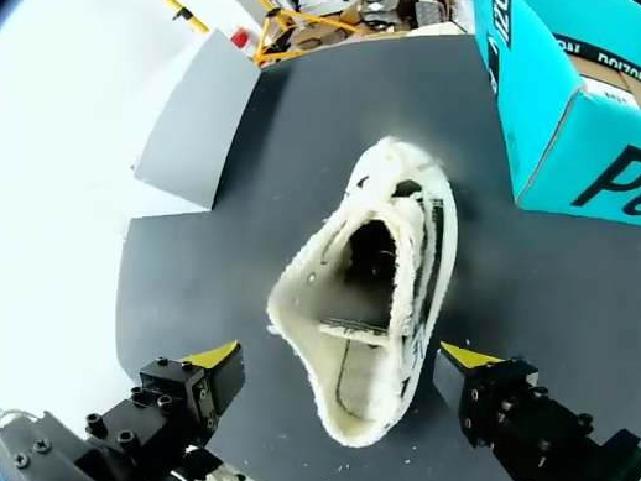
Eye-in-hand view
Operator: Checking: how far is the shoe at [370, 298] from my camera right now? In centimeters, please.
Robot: about 22.8 cm
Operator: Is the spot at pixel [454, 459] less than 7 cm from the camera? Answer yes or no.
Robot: no
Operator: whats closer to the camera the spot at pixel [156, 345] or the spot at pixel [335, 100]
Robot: the spot at pixel [335, 100]
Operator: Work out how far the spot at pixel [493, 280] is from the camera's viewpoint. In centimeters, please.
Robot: about 18.6 cm
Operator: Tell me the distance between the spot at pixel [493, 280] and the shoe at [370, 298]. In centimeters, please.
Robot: about 11.2 cm
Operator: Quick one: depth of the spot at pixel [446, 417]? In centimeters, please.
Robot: about 17.2 cm
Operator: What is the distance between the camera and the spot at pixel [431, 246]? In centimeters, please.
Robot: about 17.1 cm
